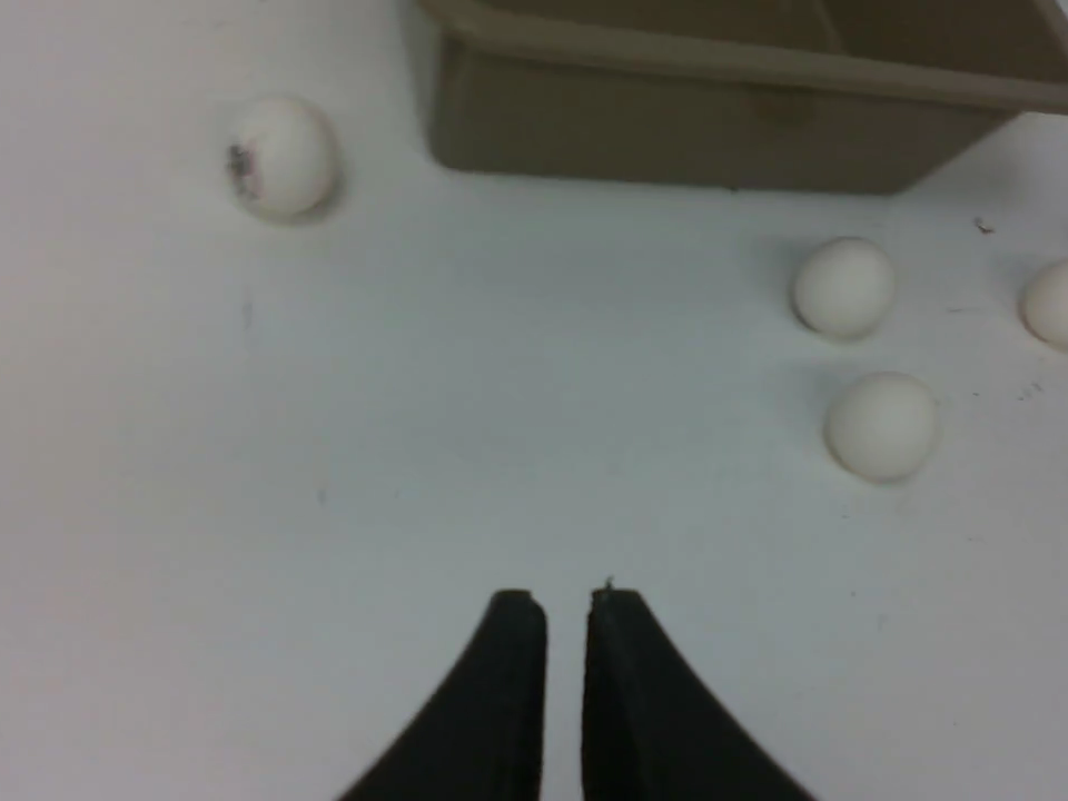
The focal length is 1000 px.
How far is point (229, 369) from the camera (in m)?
0.337
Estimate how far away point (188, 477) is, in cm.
31.2
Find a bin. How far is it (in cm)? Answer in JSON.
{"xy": [823, 96], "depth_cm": 37.6}
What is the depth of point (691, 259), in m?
0.439
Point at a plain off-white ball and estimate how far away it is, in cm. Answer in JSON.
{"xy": [882, 421], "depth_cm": 39.0}
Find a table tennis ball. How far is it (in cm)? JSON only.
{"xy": [284, 168], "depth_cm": 36.0}
